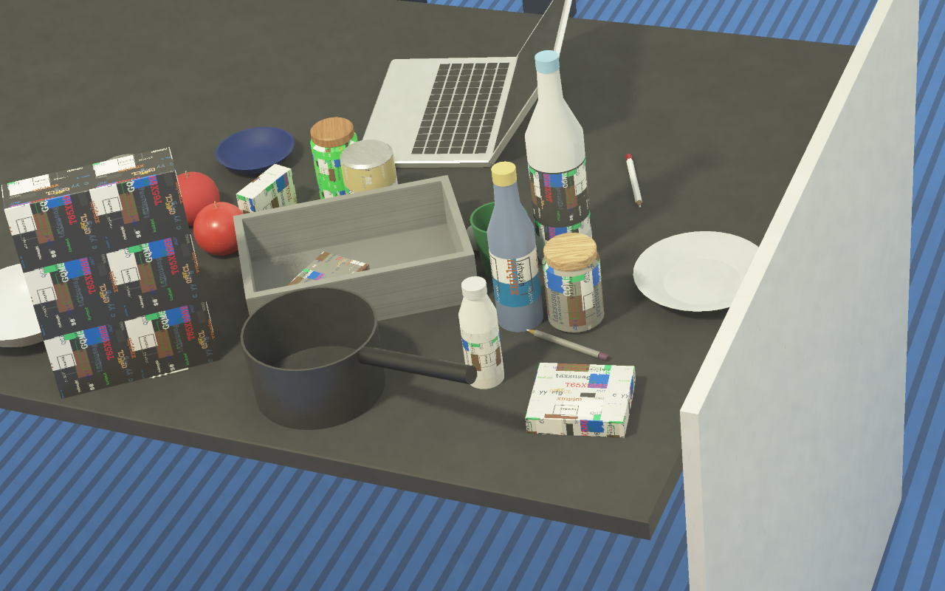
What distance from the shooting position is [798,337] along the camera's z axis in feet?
7.937

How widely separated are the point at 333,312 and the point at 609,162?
53.8 centimetres

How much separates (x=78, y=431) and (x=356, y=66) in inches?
47.74

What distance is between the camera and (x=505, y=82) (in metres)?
2.946

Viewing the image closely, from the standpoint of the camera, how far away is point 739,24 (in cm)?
494.8

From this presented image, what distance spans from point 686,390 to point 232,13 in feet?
4.253

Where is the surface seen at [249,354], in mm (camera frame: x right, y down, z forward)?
(-271, 72, 2315)

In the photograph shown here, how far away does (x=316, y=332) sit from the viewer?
8.042 ft

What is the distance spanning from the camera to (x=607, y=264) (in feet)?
8.368

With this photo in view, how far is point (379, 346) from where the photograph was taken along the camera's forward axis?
2358 millimetres

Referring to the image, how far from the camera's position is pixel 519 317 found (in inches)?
95.95

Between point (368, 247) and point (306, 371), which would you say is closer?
point (306, 371)

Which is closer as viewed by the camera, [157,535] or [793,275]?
[793,275]

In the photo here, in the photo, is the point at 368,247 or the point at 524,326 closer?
the point at 524,326

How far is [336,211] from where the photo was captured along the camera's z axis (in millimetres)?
2619

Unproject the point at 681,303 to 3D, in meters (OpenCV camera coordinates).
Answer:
(0.268, 0.010, 2.452)

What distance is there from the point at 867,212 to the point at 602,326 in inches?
20.58
